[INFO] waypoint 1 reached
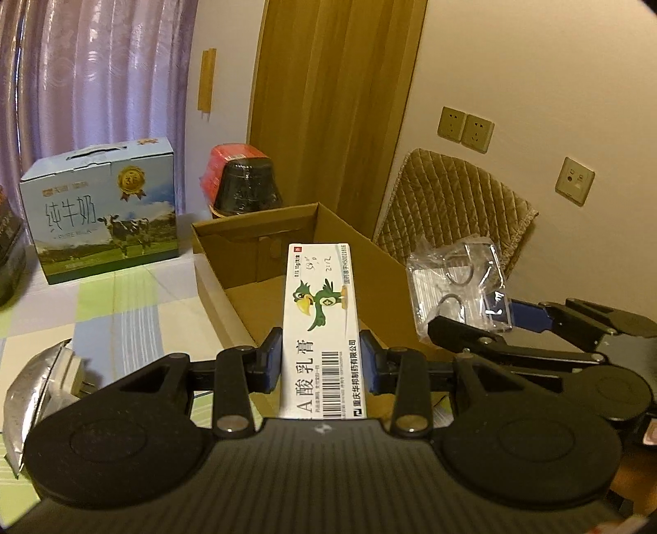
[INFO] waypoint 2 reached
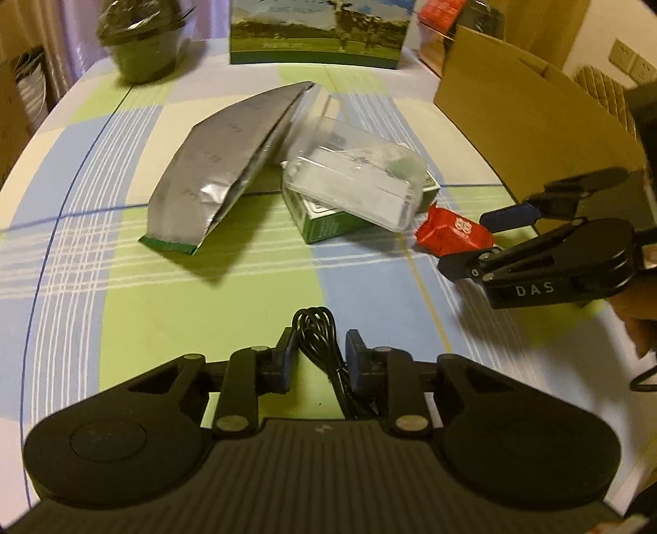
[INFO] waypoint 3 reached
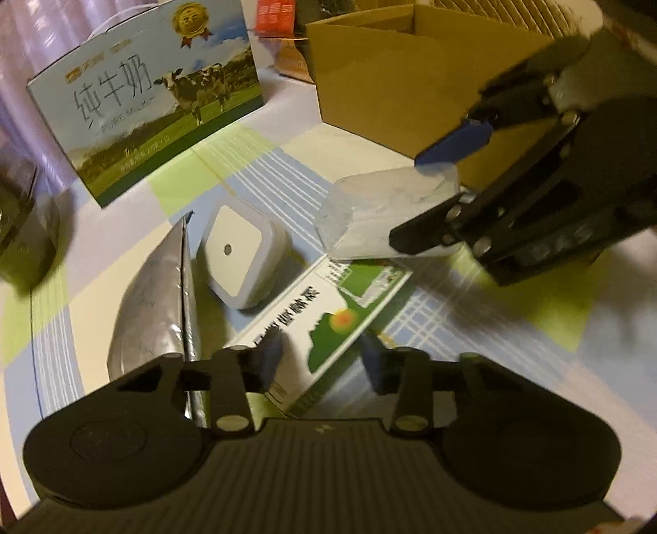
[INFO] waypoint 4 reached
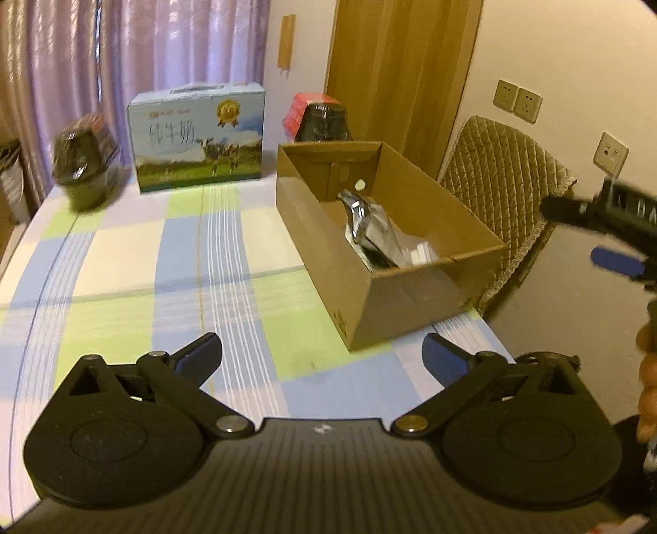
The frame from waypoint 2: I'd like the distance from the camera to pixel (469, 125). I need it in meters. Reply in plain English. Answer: The range from the camera to pixel (469, 125) is 0.32 meters.
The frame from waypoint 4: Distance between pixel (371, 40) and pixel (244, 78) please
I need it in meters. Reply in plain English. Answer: Pixel (244, 78) lies at a distance from pixel (371, 40) of about 0.83 meters.
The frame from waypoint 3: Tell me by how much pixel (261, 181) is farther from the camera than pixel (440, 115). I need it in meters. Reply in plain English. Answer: From the camera, pixel (261, 181) is more distant than pixel (440, 115) by 0.07 meters.
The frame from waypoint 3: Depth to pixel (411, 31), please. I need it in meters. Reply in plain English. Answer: Relative to the camera, pixel (411, 31) sits at a depth of 0.34 meters.
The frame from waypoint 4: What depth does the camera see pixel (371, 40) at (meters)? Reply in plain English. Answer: The distance from the camera to pixel (371, 40) is 0.66 meters.
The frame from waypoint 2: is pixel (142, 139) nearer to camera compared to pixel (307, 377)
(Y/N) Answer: N
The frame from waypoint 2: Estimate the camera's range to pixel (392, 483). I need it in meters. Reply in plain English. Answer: The distance from the camera to pixel (392, 483) is 0.04 meters.
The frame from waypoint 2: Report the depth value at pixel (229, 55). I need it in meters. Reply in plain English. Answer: Seen from the camera, pixel (229, 55) lies at a depth of 0.36 meters.
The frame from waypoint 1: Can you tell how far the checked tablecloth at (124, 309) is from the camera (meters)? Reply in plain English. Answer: The range from the camera to the checked tablecloth at (124, 309) is 0.40 meters.
